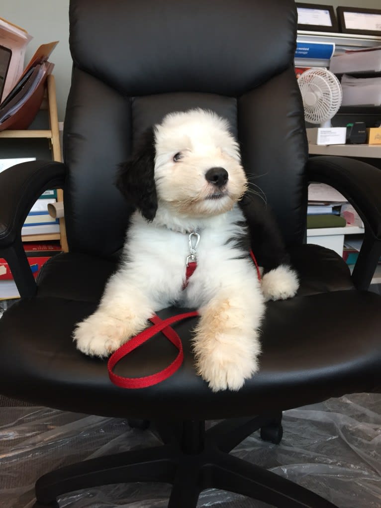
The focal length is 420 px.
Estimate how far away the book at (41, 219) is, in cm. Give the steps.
Opposite edges: (24, 222), (58, 220)
Physical size ~ 18.3 cm
Apparent size = sqrt((58 - 24)**2 + (222 - 220)**2) = 34 px
Depth = focal length * physical size / apparent size = 420 * 18.3 / 34 = 226.1 cm
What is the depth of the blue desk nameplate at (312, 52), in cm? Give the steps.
Opposite edges: (295, 52), (333, 54)
Physical size ~ 21.2 cm
Apparent size = sqrt((333 - 295)**2 + (54 - 52)**2) = 38 px
Depth = focal length * physical size / apparent size = 420 * 21.2 / 38 = 234.3 cm
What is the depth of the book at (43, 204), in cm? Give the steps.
Opposite edges: (29, 213), (55, 199)
Physical size ~ 16.0 cm
Apparent size = sqrt((55 - 29)**2 + (213 - 199)**2) = 30 px
Depth = focal length * physical size / apparent size = 420 * 16.0 / 30 = 224.0 cm
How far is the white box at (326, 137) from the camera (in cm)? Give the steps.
Opposite edges: (307, 136), (346, 136)
Physical size ~ 19.7 cm
Apparent size = 346 - 307 = 39 px
Depth = focal length * physical size / apparent size = 420 * 19.7 / 39 = 212.2 cm
